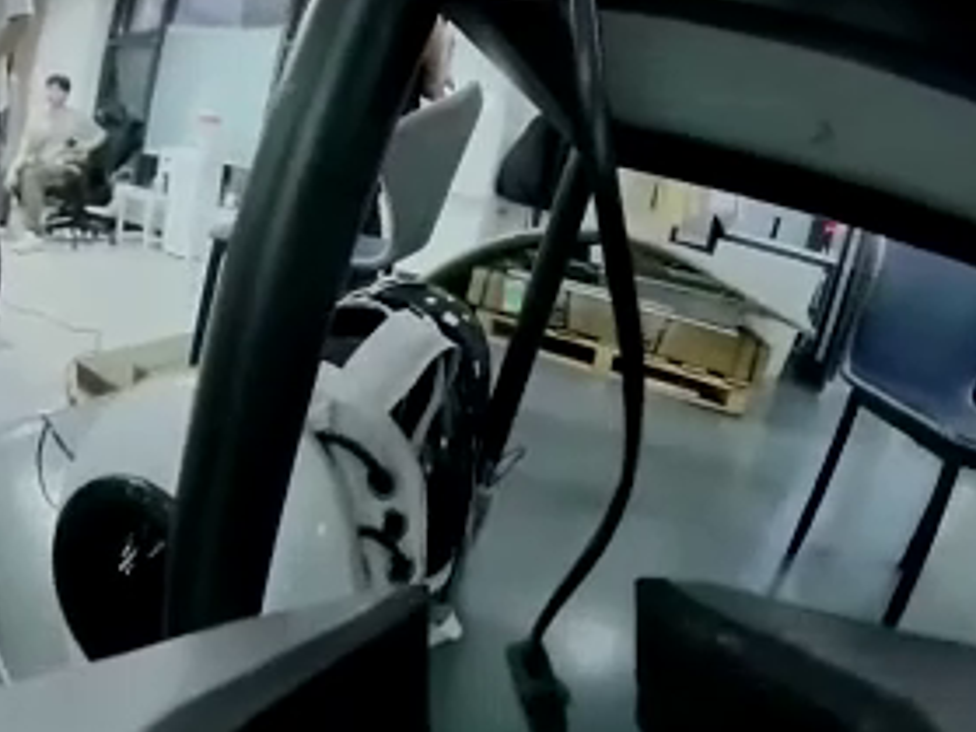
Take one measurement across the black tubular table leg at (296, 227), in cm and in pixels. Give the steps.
True size ≈ 4.0 cm
Edges: (242, 211), (352, 245)
Apparent size = √((352 − 242)² + (245 − 211)²) = 115 px
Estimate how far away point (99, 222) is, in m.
3.510
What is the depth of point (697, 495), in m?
1.260
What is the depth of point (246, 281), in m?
0.169
